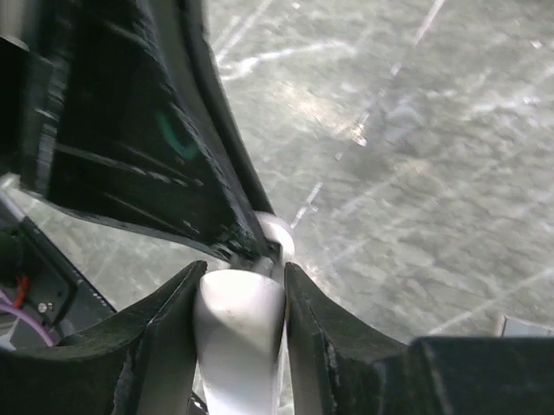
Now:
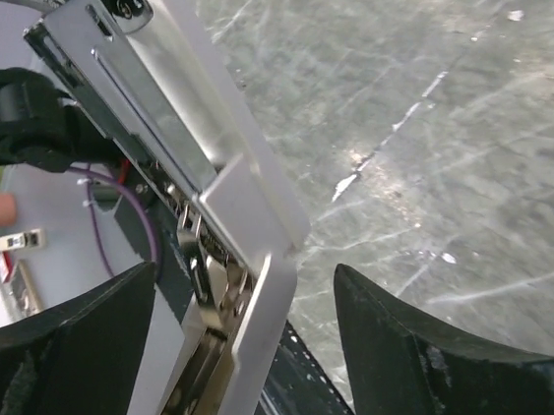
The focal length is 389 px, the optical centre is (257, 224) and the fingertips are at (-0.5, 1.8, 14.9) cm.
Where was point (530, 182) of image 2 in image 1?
[399, 263]
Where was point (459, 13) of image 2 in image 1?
[322, 139]
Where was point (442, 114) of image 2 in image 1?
[325, 216]
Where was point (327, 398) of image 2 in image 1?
out of view
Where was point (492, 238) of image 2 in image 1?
[381, 311]
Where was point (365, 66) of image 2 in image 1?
[259, 178]
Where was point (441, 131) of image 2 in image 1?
[326, 229]
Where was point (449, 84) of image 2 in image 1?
[325, 192]
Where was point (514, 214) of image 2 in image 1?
[393, 290]
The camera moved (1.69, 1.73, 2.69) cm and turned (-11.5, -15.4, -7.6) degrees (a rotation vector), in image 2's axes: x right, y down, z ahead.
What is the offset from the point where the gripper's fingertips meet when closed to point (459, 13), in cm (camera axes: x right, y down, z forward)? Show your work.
Match in image 1: (322, 139)
Lens distortion: too large to triangulate
Estimated depth: about 23.0 cm
Right of the camera: about 12.1 cm
Down from the camera: about -12.7 cm
Offset = (right, down, depth) - fingertips = (12.1, -12.7, 23.0) - (-0.5, 1.8, 14.9) = (12.6, -14.5, 8.1) cm
Between the fingers? no
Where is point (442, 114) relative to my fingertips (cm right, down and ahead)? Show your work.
Match in image 1: (325, 216)
Lens distortion: small
Without the rotation = (325, 216) rotated by (11.5, 15.4, 7.6) degrees = (450, 150)
Disparity in y = 150 - 114 = 36 px
Pixels from centre = 150 - 224 = -74 px
Depth = (focal length * move down - pixels from centre * move ahead) / disparity = (389 * 1.73 - (-74) * 2.69) / 36 = (672.97 - (-199.06)) / 36 = 872.03 / 36 = 24.2 cm
Right of the camera: about 11.7 cm
Down from the camera: about -6.9 cm
Offset = (right, down, depth) - fingertips = (11.7, -6.9, 24.2) - (-0.5, 1.8, 14.9) = (12.2, -8.7, 9.3) cm
Between the fingers? no
